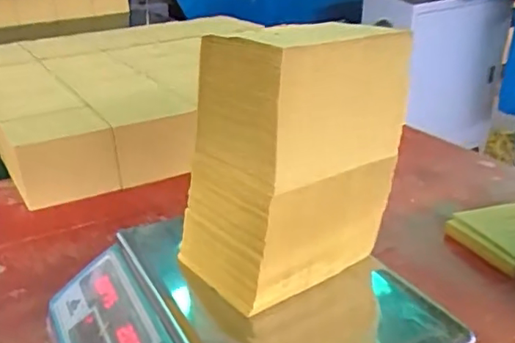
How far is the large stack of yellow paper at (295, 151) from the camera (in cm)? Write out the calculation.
Edges: (265, 26), (265, 310)
Real span ≈ 27.7 cm
Apparent span = 310 - 26 = 284 px
Focal length ≈ 570 px
Depth = focal length · real span / apparent span = 570 · 27.7 / 284 = 55.6 cm
